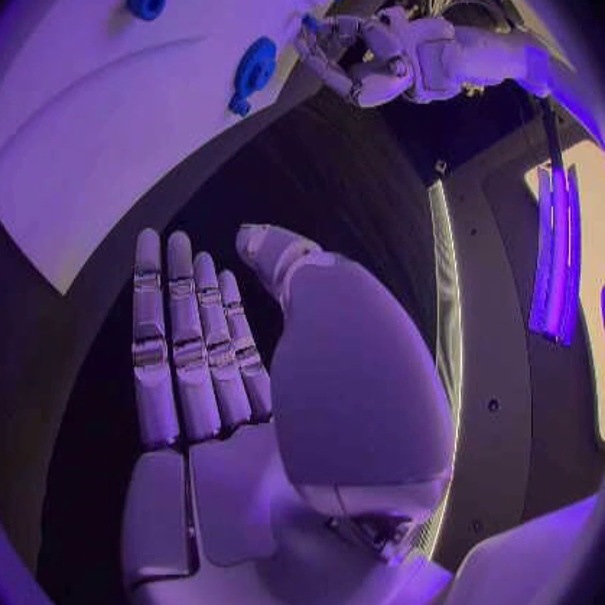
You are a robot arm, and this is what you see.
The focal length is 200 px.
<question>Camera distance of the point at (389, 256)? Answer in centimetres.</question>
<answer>123.1</answer>
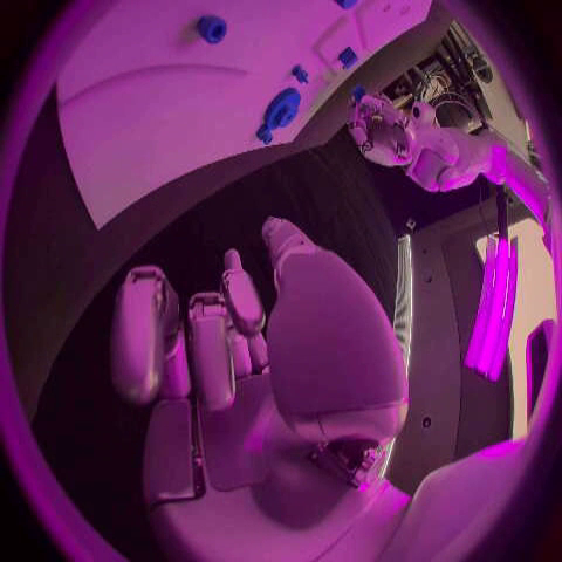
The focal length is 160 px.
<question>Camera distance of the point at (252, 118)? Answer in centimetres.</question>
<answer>16.4</answer>
